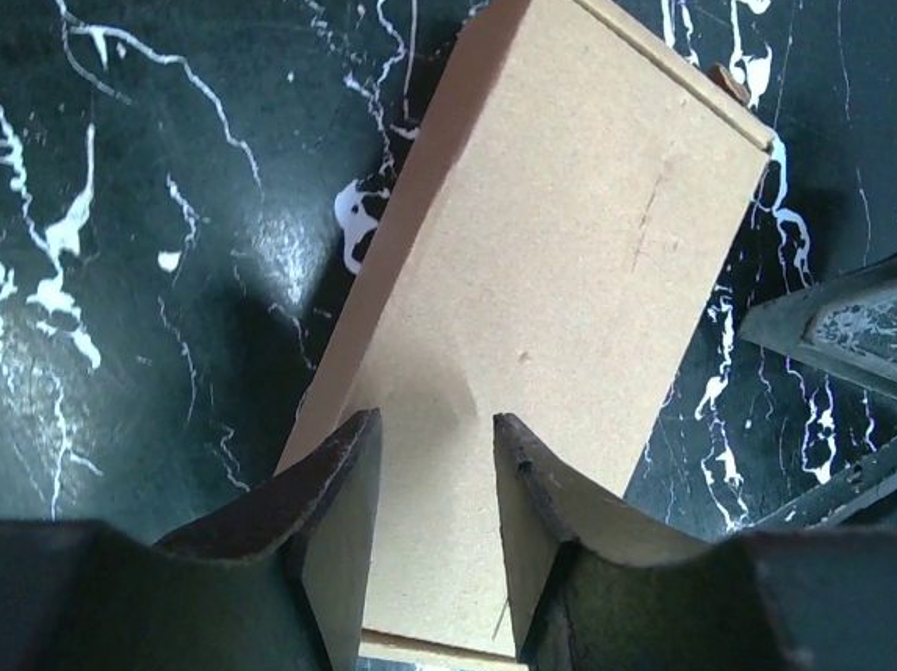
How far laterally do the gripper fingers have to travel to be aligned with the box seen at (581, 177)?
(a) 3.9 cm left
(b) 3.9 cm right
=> b
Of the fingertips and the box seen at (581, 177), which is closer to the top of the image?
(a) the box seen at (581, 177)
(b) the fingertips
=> a
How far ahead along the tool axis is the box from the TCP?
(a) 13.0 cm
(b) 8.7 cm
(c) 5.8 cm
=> c
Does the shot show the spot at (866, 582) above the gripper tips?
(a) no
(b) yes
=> a
